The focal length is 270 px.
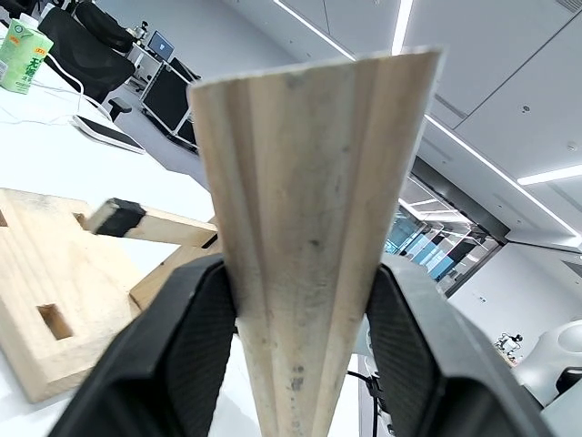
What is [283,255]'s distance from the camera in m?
0.070

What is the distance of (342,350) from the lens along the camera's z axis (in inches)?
3.65

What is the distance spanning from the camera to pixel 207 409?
7.0cm

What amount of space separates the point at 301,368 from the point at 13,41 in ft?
2.630

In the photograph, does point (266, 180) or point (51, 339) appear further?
point (51, 339)

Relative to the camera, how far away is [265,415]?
0.383ft

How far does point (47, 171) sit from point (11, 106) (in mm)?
212

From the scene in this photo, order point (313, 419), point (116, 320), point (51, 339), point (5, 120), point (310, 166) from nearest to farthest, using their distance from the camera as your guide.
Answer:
1. point (310, 166)
2. point (313, 419)
3. point (51, 339)
4. point (116, 320)
5. point (5, 120)

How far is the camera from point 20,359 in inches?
7.16

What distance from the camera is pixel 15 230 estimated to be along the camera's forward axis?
23.0 centimetres

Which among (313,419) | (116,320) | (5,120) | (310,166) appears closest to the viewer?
(310,166)

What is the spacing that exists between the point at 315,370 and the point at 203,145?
0.258ft

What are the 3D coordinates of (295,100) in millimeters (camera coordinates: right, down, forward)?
(0, -26, 52)

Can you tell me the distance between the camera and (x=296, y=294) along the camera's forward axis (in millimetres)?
76

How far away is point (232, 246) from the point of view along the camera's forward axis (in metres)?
0.074

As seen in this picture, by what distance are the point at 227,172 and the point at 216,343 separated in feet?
0.152

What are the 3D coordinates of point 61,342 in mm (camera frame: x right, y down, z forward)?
(-173, 77, 202)

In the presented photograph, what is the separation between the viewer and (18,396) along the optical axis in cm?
16.9

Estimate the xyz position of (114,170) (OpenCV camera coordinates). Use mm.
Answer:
(-372, -137, 561)

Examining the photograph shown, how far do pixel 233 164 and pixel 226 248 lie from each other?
2.5 cm

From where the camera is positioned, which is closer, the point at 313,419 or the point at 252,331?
the point at 252,331

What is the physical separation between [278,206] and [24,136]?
0.609 metres

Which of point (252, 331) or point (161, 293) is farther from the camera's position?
point (252, 331)
